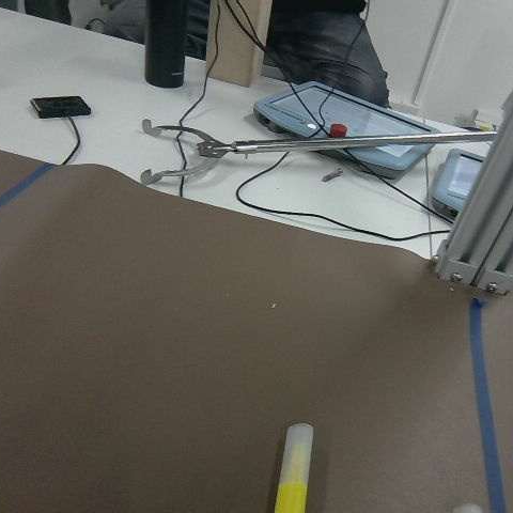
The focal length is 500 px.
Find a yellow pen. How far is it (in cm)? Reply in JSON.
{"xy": [291, 497], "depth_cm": 26.0}
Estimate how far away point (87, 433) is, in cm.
26.9
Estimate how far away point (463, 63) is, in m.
2.175
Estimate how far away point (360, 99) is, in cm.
99.4
